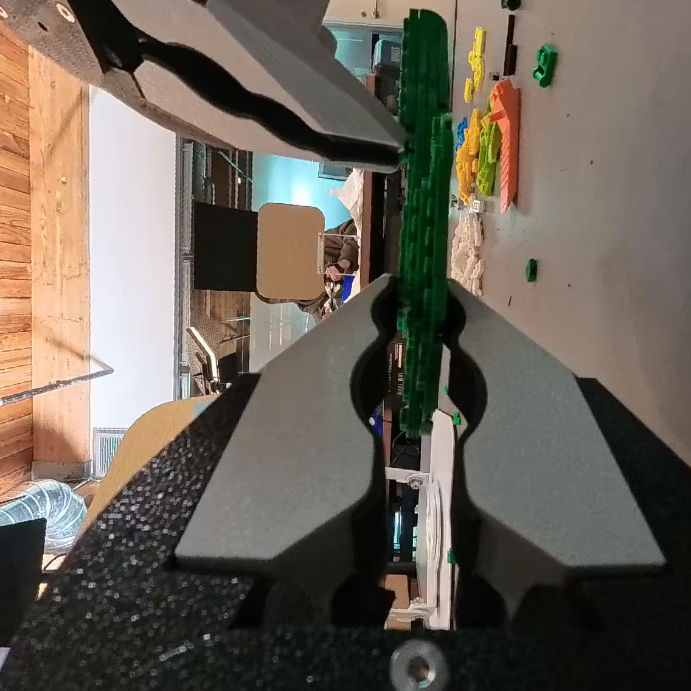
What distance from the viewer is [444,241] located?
113mm

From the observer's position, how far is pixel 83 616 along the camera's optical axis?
6.4cm

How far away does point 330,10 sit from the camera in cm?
389.3

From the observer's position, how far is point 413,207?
0.127m

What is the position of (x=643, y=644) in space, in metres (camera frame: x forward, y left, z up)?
(0.052, -0.034, -0.034)

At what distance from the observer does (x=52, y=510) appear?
3.158m

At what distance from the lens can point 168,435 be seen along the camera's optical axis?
614 mm

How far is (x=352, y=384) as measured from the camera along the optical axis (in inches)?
3.70

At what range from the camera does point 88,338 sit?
413.8 centimetres

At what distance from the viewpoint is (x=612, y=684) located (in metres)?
0.046
